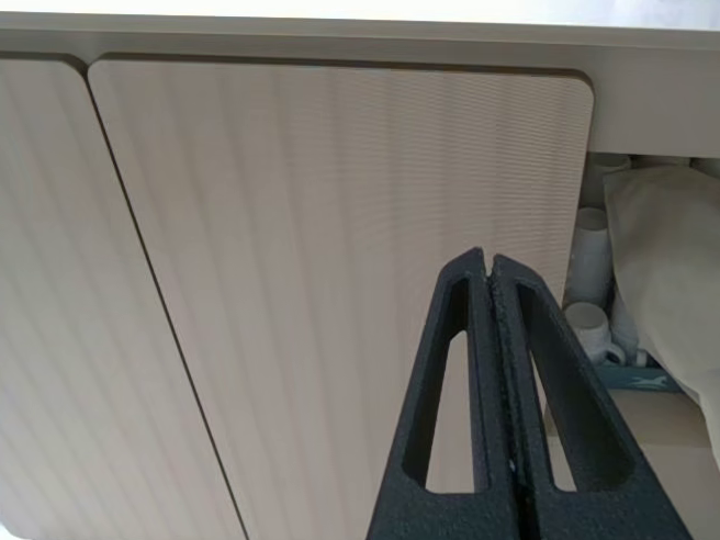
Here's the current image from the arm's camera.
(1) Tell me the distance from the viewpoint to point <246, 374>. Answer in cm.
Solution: The depth is 82.6 cm.
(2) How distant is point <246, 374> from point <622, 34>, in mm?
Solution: Best guess: 534 mm.
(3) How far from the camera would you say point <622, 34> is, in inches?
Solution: The camera is 20.1 in from point <622, 34>.
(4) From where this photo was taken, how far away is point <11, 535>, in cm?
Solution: That's 126.6 cm.
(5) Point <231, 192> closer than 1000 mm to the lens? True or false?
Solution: True.
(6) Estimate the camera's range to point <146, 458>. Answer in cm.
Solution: That's 97.7 cm.
